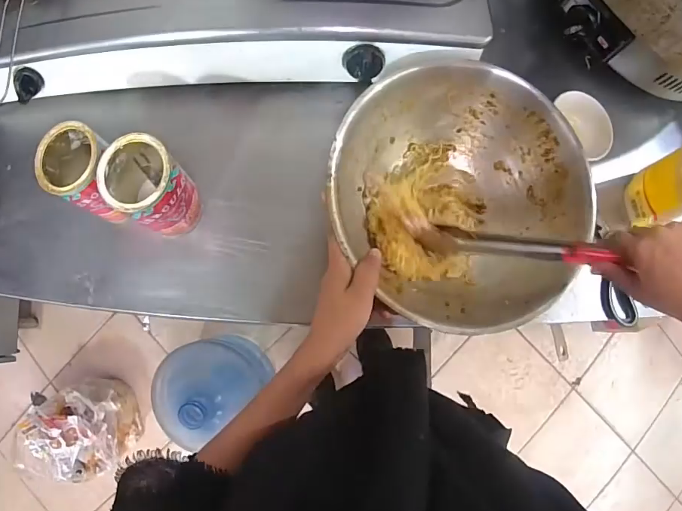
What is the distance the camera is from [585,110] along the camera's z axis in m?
0.517

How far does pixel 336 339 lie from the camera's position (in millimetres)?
373

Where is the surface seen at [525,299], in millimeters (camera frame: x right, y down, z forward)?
(183, 46, 435)

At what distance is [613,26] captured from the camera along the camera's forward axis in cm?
45.1

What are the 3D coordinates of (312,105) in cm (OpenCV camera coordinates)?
(-3.4, -17.5, 52.2)

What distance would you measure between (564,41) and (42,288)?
79.8 centimetres

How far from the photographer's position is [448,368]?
1.338 meters

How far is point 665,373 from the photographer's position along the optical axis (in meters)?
1.328

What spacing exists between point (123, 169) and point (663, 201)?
24.67 inches

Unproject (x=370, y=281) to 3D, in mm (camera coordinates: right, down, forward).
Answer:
(25, 22, 395)

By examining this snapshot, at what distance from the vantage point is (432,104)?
0.482 metres

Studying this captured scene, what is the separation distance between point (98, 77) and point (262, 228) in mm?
283

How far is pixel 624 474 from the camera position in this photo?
1.223 metres

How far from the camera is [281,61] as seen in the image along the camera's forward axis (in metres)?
0.482

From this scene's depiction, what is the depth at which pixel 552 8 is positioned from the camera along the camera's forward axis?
22.81 inches
